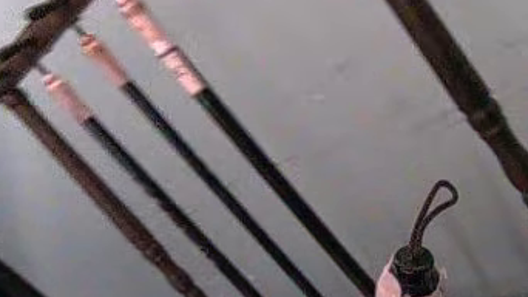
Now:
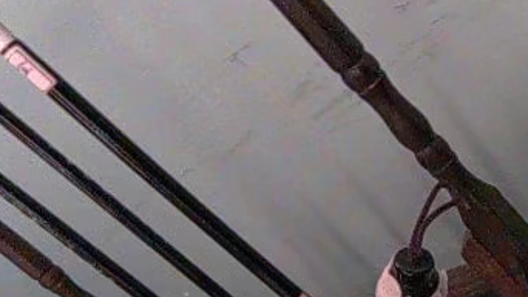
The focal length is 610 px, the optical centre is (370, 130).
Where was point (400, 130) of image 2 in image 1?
[512, 171]
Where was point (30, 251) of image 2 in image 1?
[139, 225]
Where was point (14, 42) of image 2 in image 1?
[173, 48]
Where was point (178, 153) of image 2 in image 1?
[270, 148]
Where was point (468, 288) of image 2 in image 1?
out of view
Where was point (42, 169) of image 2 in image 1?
[140, 144]
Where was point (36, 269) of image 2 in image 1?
[142, 243]
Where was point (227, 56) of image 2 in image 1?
[334, 67]
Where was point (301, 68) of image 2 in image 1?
[403, 87]
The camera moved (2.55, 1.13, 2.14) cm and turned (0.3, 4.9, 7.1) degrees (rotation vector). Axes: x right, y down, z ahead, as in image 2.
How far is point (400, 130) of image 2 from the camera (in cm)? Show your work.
Match in image 1: (512, 171)
Lens distortion: small
With the camera's turn undone = (512, 171) rotated by (-0.3, -4.9, -7.1) degrees = (462, 159)
Parallax in x = 462 - 400 = 62 px
Pixels from centre = 462 - 370 = 92 px
Depth = (focal length * move right - pixels from centre * move ahead) / parallax = (610 * 2.55 - 92 * 2.14) / 62 = (1555.5 - 196.88) / 62 = 1358.62 / 62 = 21.9 cm
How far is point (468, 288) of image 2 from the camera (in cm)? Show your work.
Match in image 1: out of view, so can't triangulate
Depth: about 25.6 cm
